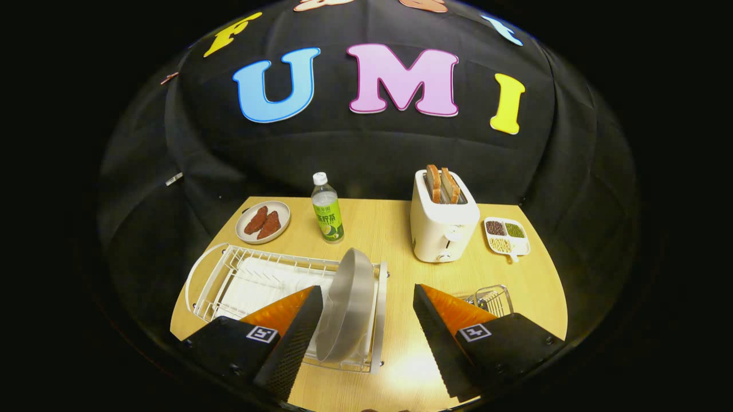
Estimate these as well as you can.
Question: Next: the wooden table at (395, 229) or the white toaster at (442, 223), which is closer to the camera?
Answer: the white toaster

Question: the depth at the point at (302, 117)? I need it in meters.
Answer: 0.489 m

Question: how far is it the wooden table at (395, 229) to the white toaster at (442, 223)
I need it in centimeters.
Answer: 21.3 cm

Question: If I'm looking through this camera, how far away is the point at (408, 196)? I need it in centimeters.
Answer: 72.5 cm

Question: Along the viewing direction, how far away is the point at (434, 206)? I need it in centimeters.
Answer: 35.6 cm

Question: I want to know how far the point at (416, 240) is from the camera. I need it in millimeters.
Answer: 429 mm

